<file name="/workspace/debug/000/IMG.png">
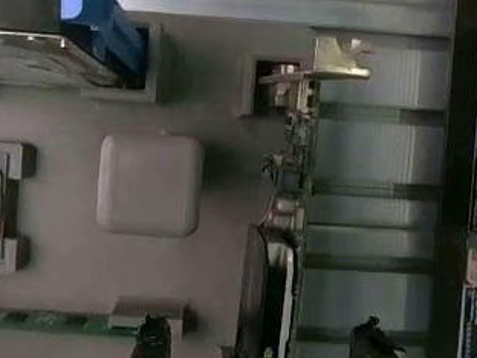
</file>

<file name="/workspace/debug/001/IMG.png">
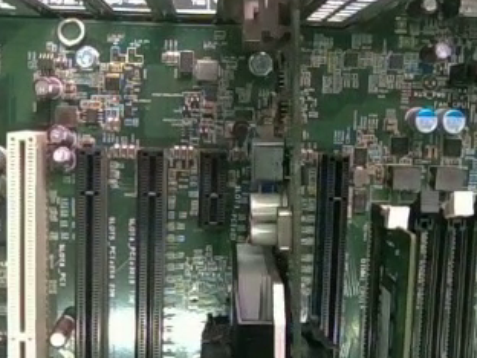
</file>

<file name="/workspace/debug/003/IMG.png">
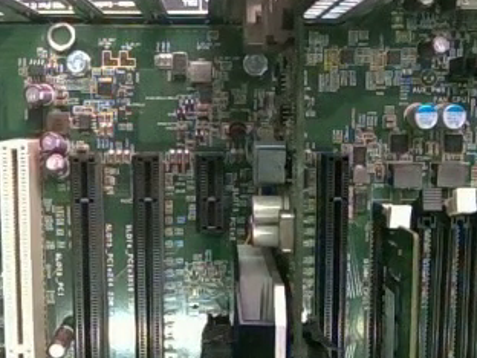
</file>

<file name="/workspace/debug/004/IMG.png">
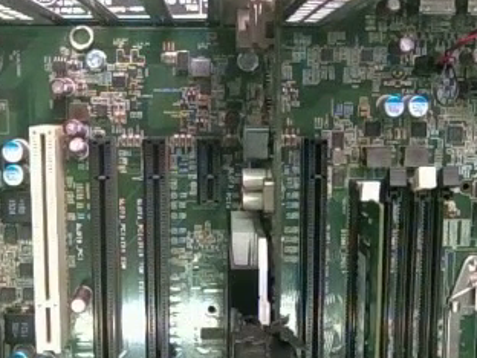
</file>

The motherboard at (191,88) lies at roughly 23.4 cm from the camera.
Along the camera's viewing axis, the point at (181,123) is 23.5 cm out.
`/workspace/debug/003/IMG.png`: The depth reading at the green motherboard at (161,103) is 20.1 cm.
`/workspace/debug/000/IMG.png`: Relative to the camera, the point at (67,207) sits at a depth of 30.9 cm.
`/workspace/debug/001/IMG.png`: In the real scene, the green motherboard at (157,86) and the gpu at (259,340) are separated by 10.3 cm, point to point.
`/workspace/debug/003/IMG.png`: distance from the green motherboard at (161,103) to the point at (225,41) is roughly 3.0 cm
